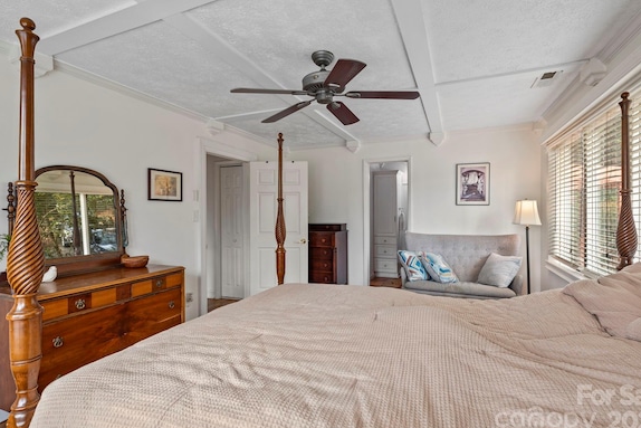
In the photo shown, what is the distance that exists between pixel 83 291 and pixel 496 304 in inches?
93.3

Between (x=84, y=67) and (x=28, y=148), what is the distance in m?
1.58

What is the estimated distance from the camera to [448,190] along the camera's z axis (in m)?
4.11

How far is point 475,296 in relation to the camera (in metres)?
3.14

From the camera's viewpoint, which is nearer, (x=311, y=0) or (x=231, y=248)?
(x=311, y=0)

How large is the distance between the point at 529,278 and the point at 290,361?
3.75 meters

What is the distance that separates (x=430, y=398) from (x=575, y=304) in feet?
3.19

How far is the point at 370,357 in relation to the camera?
979 mm

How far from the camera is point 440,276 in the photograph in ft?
10.9

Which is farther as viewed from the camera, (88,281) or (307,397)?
(88,281)

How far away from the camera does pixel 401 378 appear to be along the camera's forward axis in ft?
2.76

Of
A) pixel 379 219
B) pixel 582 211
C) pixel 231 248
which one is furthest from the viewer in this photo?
pixel 379 219

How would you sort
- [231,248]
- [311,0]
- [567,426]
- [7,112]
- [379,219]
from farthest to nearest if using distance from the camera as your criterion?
[379,219] → [231,248] → [7,112] → [311,0] → [567,426]

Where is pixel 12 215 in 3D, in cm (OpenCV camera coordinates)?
(-193, 1, 203)

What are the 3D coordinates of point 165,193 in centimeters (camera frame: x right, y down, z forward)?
(-152, -20, 311)

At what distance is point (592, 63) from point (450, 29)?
1.18 meters

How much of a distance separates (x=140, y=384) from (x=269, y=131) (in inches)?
140

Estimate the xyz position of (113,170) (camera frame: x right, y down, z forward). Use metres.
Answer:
(-1.74, -0.37, 2.68)

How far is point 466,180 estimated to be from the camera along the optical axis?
401cm

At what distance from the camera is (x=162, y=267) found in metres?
2.65

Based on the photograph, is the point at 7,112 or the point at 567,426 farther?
the point at 7,112

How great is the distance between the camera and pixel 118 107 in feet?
8.92

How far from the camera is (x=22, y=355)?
3.89 ft
